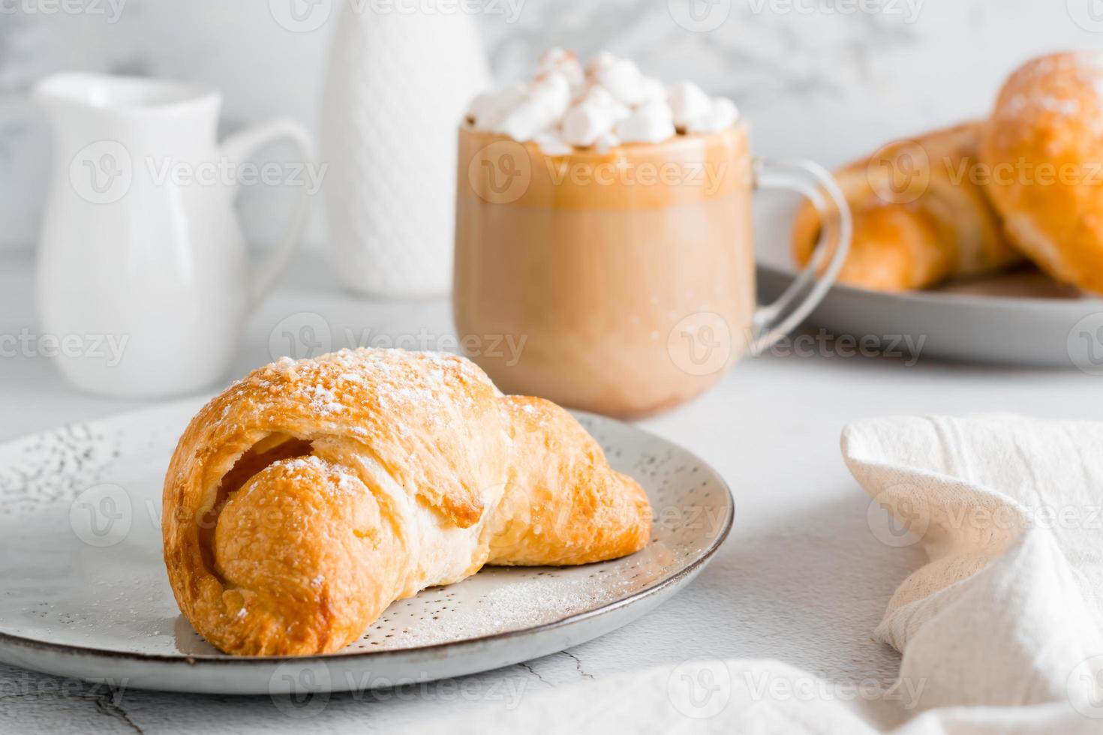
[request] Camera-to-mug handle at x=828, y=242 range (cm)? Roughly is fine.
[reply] It's about 64 centimeters away.
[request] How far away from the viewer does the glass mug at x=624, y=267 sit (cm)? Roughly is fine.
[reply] That's 55 centimeters.
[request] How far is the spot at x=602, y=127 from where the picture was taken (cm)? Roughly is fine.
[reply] About 53 centimeters from the camera.
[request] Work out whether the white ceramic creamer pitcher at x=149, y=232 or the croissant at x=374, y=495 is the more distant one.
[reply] The white ceramic creamer pitcher is the farther one.
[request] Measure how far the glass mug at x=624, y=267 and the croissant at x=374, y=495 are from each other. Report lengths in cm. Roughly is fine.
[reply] I'd say 15 centimeters.
